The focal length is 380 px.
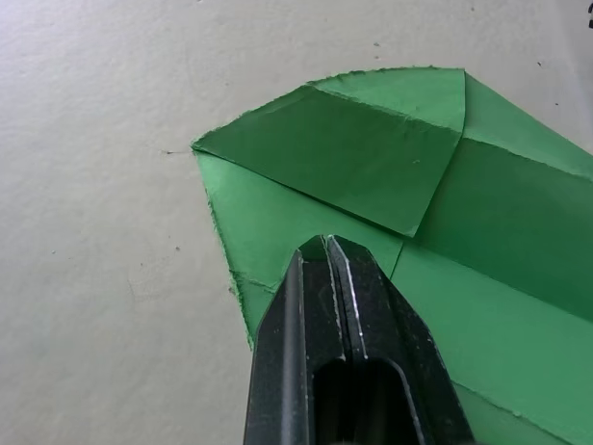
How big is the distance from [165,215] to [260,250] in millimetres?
30

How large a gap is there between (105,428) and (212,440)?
2.4 cm

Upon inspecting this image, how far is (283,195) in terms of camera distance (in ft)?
0.365

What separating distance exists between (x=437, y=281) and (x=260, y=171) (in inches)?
2.34

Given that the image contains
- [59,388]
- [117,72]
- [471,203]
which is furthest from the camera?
[117,72]

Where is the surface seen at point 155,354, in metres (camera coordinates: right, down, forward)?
(-0.034, 0.032, 0.091)

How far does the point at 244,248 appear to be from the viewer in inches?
3.99

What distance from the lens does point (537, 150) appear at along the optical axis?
0.393 ft

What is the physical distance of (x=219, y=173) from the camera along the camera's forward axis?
0.368 feet

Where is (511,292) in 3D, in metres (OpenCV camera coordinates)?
(0.060, 0.020, 0.105)

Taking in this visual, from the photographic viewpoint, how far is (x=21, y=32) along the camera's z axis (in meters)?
0.138

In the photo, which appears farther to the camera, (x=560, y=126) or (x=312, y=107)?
(x=560, y=126)

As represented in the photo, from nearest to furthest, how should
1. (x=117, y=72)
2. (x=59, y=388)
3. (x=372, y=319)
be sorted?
(x=372, y=319)
(x=59, y=388)
(x=117, y=72)

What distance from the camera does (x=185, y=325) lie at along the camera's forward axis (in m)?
0.095

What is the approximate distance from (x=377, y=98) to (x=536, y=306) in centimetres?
7.6

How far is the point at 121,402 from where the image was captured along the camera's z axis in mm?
85

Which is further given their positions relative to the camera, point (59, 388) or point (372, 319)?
point (59, 388)

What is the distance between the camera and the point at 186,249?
0.342 feet

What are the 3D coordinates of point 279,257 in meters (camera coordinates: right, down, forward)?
(-0.005, 0.009, 0.101)

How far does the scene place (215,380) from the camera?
0.293 ft

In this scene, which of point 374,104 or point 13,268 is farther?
point 374,104

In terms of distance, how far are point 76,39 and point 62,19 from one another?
13 mm

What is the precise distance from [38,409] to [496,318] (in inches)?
4.47
